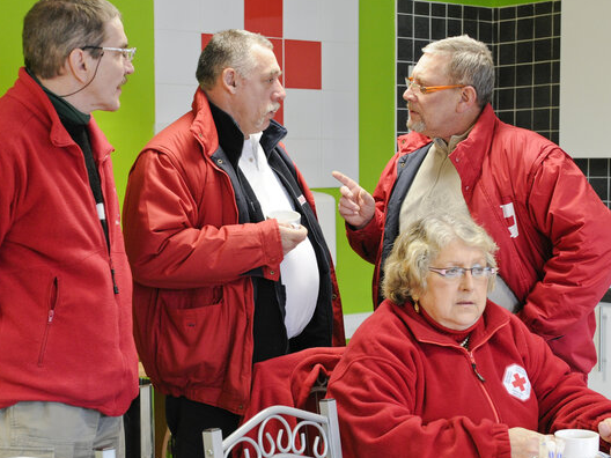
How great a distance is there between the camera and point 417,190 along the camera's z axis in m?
2.95

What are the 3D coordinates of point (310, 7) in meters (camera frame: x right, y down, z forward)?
(0.02, -1.01, 4.46)

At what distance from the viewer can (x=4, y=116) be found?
6.61ft

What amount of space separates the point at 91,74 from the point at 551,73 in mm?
3453

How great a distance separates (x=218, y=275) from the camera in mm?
2533

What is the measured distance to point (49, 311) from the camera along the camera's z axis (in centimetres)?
201

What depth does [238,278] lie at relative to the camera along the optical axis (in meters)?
2.63

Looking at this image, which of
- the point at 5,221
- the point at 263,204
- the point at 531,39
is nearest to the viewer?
the point at 5,221

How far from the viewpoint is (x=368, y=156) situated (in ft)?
15.6

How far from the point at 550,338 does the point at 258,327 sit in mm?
805

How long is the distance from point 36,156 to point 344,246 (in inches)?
109

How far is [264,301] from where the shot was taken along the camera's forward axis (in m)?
2.69

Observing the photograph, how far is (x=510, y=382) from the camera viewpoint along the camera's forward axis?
2.28 meters

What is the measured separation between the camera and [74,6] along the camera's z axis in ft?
6.91

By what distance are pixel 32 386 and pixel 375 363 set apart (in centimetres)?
74

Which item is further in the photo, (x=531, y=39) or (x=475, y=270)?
(x=531, y=39)

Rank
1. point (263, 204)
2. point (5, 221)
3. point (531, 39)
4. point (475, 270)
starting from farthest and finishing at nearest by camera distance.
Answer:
point (531, 39) → point (263, 204) → point (475, 270) → point (5, 221)

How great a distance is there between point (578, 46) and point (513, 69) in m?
0.69

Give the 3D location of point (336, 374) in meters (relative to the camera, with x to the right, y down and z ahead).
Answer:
(0.07, 0.33, 2.24)

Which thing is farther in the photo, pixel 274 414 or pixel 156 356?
pixel 156 356

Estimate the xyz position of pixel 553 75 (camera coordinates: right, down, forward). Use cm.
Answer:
(128, -79, 506)

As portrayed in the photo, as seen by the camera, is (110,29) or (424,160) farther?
(424,160)

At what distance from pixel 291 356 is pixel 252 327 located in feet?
0.76
